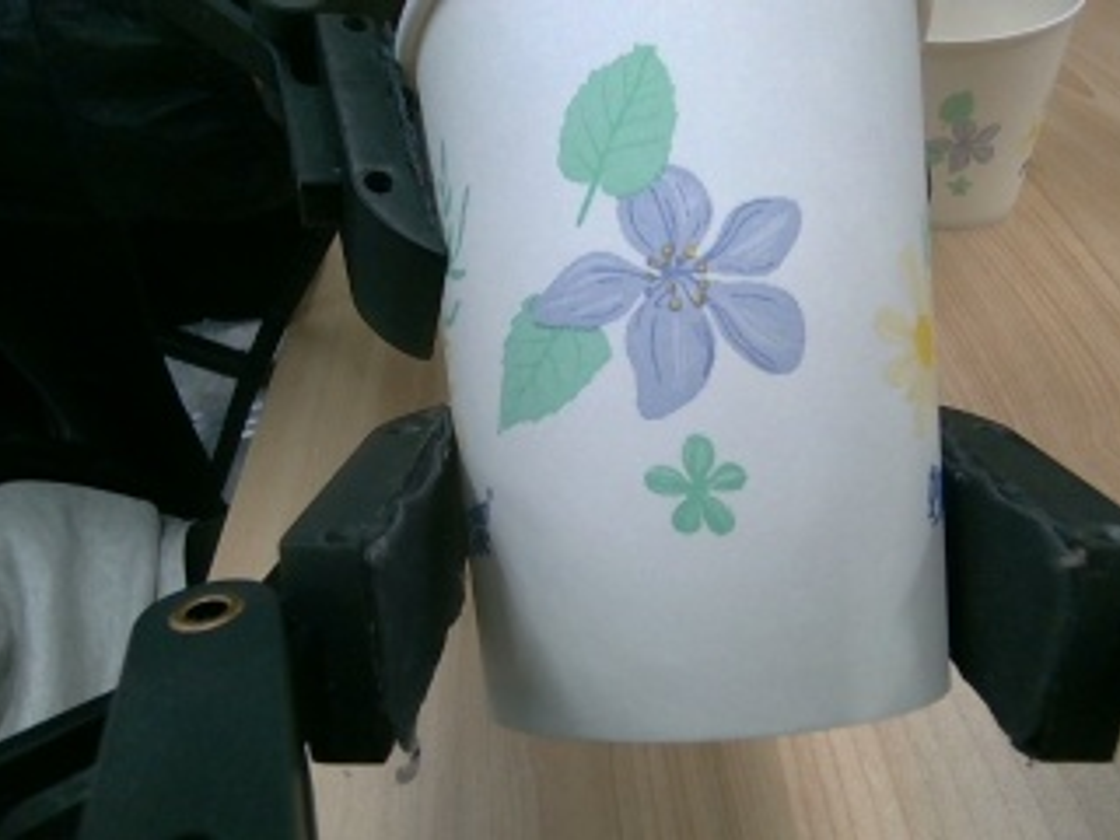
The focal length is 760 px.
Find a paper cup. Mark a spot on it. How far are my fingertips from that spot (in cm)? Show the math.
Where the fingertips would meet: at (681, 463), depth ~ 11.2 cm
Paper cup: at (677, 148), depth ~ 7.1 cm
Forward = object depth - fingertip depth = 7.1 - 11.2 = -4.1 cm
Right of the fingertips ~ -0.4 cm
Down from the fingertips ~ -3.2 cm
Total distance = sqrt(forward**2 + right**2 + down**2) = sqrt((-4.1)**2 + (-0.4)**2 + (-3.2)**2) = 5.2 cm
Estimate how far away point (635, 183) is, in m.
0.07
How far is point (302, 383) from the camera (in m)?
0.33
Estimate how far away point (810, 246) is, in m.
0.07
